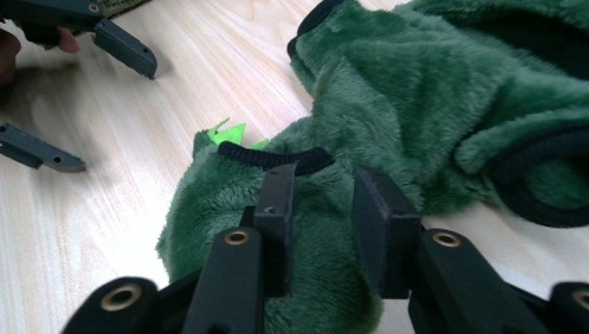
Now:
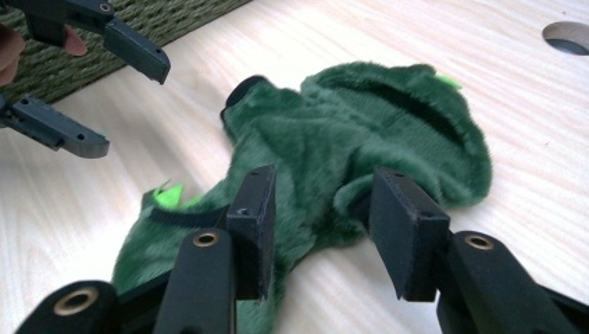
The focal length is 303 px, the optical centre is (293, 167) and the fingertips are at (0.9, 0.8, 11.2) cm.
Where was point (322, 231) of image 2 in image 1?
[432, 193]
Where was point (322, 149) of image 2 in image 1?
[454, 79]
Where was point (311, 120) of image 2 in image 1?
[434, 42]
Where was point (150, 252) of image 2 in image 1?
[224, 197]
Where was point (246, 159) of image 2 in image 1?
[338, 91]
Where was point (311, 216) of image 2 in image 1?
[429, 169]
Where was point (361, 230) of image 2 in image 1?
[481, 194]
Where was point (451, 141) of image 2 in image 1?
out of view
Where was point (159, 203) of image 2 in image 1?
[217, 144]
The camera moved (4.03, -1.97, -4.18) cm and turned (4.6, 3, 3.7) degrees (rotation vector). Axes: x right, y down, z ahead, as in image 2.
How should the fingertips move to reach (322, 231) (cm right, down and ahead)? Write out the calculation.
Same point in image 1: (432, 193)
Lens distortion: small
With the camera's turn undone = (432, 193) rotated by (-4.6, -3, -3.7) degrees = (416, 208)
Shift in x = 416 − 322 = 94 px
Pixels from centre = 416 − 293 = 123 px
Depth = (focal length × move right − pixels from centre × move ahead) / shift = (303 × 4.03 − 123 × (-4.18)) / 94 = (1221.09 − (-514.14)) / 94 = 1735.23 / 94 = 18.5 cm
Right of the camera = (x − centre x) × depth / focal length = (322 − 293) × 18.5 / 303 = 1.8 cm
Down from the camera = (y − centre y) × depth / focal length = (231 − 167) × 18.5 / 303 = 3.9 cm
Offset = (right, down, depth) − fingertips = (1.8, 3.9, 18.5) − (0.9, 0.8, 11.2) = (0.9, 3.1, 7.3) cm
If I closed now, would that point be between the fingertips? no
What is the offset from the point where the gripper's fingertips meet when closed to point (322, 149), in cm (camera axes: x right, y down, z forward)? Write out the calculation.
Same point in image 1: (454, 79)
Lens distortion: small
With the camera's turn undone = (454, 79) rotated by (-4.6, -3, -3.7) degrees = (426, 98)
Shift in x = 426 − 322 = 104 px
Pixels from centre = 426 − 293 = 133 px
Depth = (focal length × move right − pixels from centre × move ahead) / shift = (303 × 4.03 − 133 × (-4.18)) / 104 = (1221.09 − (-555.94)) / 104 = 1777.03 / 104 = 17.1 cm
Right of the camera = (x − centre x) × depth / focal length = (322 − 293) × 17.1 / 303 = 1.6 cm
Down from the camera = (y − centre y) × depth / focal length = (149 − 167) × 17.1 / 303 = -1.0 cm
Offset = (right, down, depth) − fingertips = (1.6, -1.0, 17.1) − (0.9, 0.8, 11.2) = (0.7, -1.8, 5.9) cm
If I closed now, would that point be between the fingertips? no
